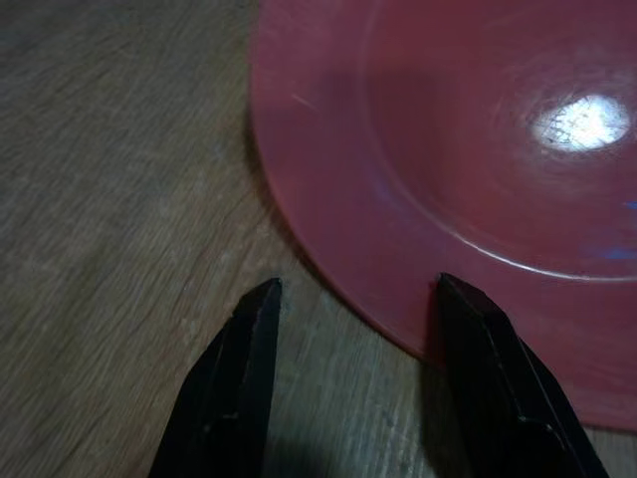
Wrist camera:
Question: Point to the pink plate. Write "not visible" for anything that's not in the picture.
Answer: (469, 149)

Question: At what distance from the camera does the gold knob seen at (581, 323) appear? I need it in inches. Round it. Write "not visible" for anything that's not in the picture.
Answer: not visible

